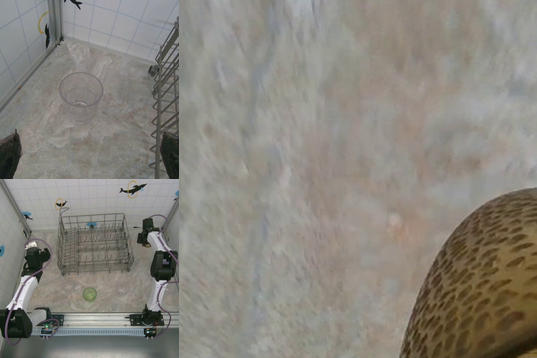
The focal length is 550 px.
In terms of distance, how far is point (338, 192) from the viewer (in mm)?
199

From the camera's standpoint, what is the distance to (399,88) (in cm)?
20.4

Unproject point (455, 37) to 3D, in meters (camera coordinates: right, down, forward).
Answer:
(0.037, -0.053, 0.207)

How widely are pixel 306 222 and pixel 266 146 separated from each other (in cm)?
3.1

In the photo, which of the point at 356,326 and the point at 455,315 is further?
the point at 356,326

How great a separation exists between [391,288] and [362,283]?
11 millimetres

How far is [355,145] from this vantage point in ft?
0.661

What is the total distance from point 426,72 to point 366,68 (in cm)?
2.2

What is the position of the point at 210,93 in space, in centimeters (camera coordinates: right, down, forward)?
(-5.4, -3.1, 20.5)

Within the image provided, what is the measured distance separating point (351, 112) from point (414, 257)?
0.057 meters

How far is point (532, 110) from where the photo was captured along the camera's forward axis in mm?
202

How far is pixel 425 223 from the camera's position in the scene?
197 millimetres

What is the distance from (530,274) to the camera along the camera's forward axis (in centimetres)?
8.3

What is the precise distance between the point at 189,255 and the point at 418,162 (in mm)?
88

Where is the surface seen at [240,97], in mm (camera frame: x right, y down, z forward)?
(-43, -30, 205)

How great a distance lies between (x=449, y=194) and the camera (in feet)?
0.651

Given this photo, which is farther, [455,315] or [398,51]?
[398,51]

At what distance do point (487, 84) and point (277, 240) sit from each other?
9.6 cm

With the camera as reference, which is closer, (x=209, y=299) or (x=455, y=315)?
(x=455, y=315)

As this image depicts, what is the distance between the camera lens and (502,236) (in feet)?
0.339

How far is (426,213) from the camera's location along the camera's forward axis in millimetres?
197
